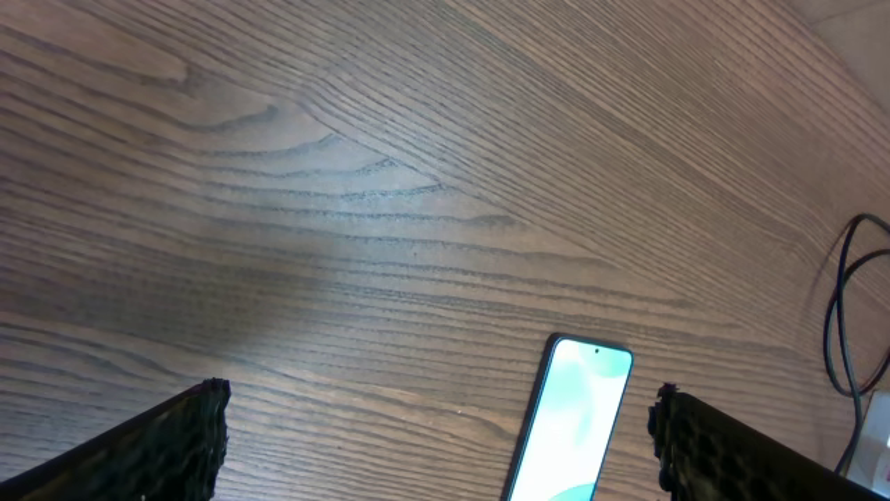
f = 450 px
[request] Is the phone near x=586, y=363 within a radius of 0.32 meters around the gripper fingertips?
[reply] yes
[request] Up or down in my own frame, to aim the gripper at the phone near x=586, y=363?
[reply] down
